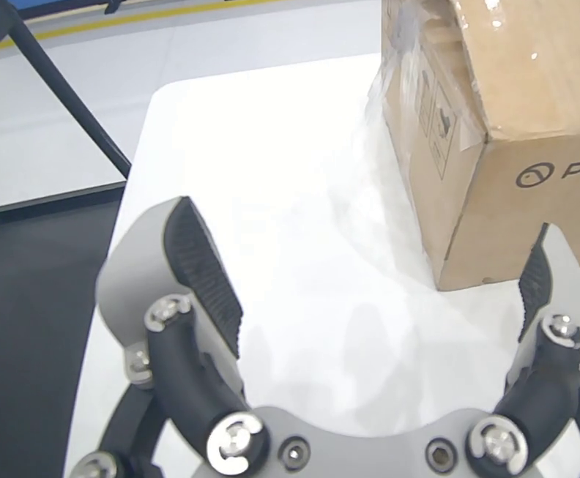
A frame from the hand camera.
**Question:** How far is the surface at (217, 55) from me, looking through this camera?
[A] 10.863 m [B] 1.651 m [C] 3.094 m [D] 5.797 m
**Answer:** [B]

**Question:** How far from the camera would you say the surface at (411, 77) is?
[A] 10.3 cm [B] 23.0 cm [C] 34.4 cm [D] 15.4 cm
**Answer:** [B]

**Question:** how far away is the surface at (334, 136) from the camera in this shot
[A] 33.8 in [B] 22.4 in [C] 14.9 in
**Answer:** [C]

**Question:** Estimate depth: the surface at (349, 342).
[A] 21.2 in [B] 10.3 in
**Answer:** [B]

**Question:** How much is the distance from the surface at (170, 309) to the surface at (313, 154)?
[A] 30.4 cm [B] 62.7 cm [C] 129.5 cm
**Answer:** [A]

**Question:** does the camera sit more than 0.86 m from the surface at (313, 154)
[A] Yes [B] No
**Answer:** [B]

